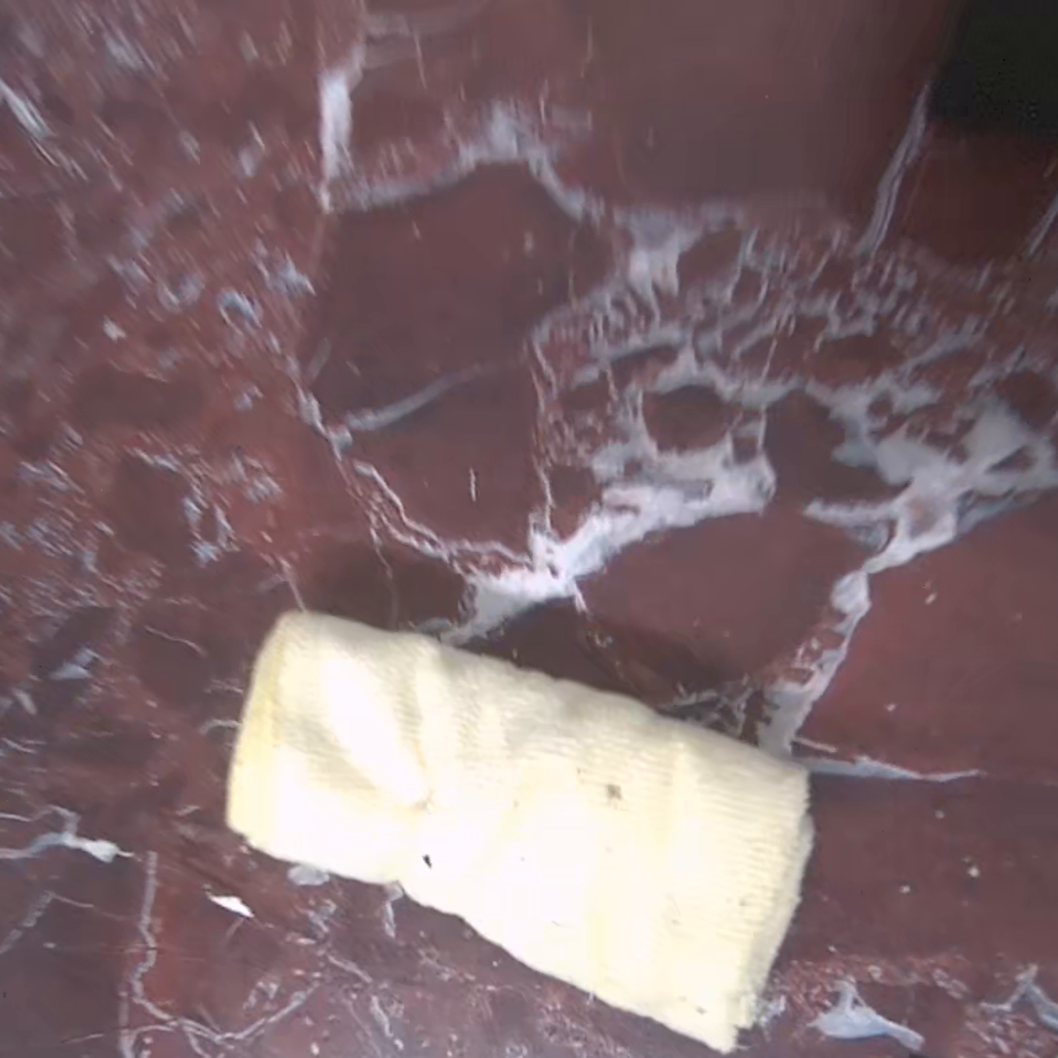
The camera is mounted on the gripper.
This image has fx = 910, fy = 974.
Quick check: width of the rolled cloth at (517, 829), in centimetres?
It measures about 6.4 cm.
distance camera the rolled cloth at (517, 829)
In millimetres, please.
About 226 mm from the camera.
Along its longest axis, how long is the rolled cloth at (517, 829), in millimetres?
Roughly 148 mm.
